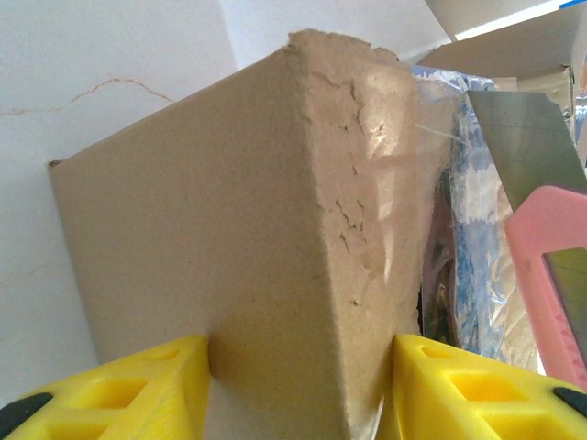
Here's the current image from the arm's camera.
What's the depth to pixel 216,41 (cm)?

23.5 cm.

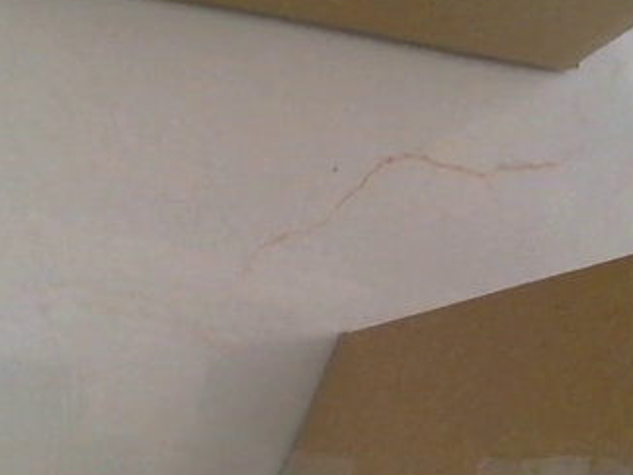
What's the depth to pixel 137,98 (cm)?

23.4 cm.

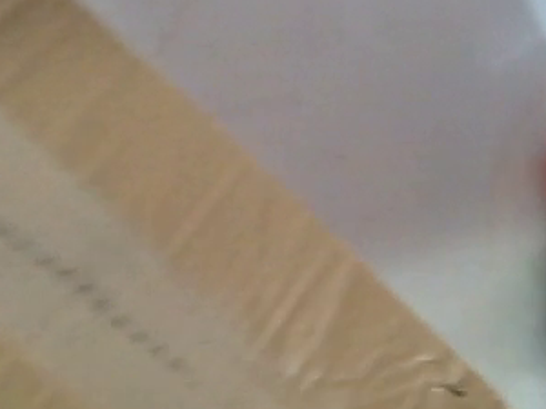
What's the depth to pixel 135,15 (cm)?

40.7 cm.

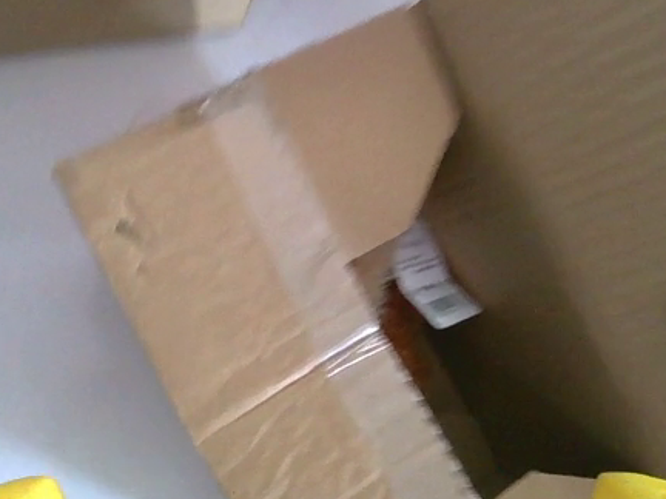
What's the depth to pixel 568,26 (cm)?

18.2 cm.

